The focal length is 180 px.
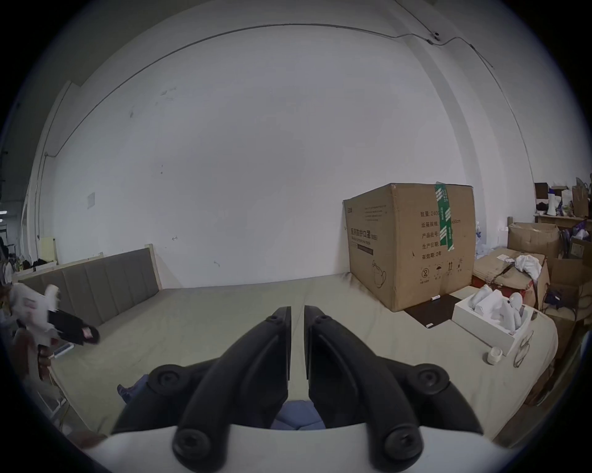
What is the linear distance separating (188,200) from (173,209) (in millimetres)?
154

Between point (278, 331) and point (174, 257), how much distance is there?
141.9 centimetres

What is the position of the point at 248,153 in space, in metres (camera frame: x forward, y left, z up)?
(1.101, 0.330, 0.581)

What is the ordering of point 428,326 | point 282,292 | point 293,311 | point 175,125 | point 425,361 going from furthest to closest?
point 175,125 > point 282,292 > point 293,311 > point 428,326 > point 425,361

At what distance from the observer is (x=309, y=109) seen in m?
1.081

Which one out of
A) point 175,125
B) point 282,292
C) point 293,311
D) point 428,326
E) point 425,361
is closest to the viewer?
point 425,361

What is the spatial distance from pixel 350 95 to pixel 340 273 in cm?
140.3

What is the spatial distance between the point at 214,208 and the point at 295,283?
2.477 feet

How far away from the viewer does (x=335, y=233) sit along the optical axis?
46.09 inches

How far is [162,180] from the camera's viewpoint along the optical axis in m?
1.085

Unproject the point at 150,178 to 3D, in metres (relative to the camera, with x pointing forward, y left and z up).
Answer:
(1.076, 1.218, 0.484)

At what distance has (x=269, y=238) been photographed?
3.800ft

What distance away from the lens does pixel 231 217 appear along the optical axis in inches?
44.77

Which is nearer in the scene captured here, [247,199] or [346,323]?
[346,323]

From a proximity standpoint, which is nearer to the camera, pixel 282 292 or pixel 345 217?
pixel 282 292

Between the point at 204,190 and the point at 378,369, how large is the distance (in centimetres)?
131.6

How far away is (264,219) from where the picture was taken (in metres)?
1.147

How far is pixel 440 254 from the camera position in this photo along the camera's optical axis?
560mm

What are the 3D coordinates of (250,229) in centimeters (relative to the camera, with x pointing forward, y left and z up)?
(114.8, 30.4, 5.0)

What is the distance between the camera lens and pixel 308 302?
2.595 ft

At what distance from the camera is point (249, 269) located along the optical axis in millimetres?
1170

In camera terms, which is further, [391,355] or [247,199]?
[247,199]

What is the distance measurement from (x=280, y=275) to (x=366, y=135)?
3.969ft
